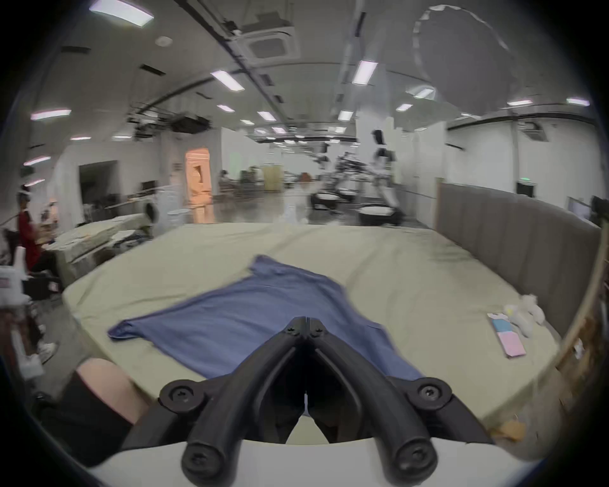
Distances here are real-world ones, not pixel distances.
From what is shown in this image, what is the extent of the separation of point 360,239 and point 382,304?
0.593 meters

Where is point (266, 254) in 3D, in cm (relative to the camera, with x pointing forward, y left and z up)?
(80.0, 16.8, -5.0)

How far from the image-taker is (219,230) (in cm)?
127.2

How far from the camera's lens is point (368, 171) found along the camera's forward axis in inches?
93.21

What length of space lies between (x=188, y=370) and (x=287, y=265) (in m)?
0.499

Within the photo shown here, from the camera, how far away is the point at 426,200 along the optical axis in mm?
2630

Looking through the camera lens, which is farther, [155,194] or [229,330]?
[155,194]

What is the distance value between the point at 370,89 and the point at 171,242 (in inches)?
288.47

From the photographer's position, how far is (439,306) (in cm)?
41.2

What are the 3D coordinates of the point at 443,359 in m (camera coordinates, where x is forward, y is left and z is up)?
(0.252, -0.294, -0.244)

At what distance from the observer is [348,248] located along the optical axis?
87.3 cm

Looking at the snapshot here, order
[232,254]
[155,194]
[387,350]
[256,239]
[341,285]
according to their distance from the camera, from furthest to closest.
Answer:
[155,194], [256,239], [232,254], [341,285], [387,350]

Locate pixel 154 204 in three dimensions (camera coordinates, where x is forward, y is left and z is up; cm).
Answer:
(212.6, 232.3, 60.1)

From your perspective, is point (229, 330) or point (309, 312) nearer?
point (229, 330)

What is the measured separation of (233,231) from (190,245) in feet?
1.139

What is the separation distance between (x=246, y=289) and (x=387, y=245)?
717 millimetres

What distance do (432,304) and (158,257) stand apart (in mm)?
1215

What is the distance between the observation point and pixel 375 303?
1.513 ft

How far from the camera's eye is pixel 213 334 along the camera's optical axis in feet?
1.143

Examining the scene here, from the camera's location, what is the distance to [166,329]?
1.079 feet

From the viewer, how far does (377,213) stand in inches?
102.12

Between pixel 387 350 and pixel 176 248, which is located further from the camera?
pixel 176 248

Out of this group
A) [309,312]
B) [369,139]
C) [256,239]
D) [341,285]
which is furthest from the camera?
[369,139]
